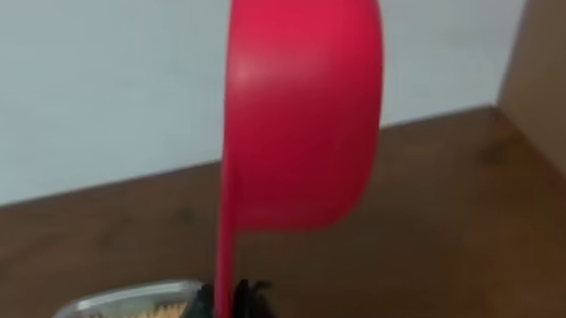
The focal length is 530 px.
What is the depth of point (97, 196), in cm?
67.3
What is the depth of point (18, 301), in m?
0.566
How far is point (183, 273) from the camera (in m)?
0.575
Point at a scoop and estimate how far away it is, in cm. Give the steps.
Location: (305, 33)
Edge pixels: (224, 139), (374, 147)
Size in pixels = sqrt((374 - 224)**2 + (147 - 139)**2) = 150 px
Physical size ~ 2.6 cm
Depth = focal length * physical size / size in pixels = 530 * 2.6 / 150 = 9.2 cm
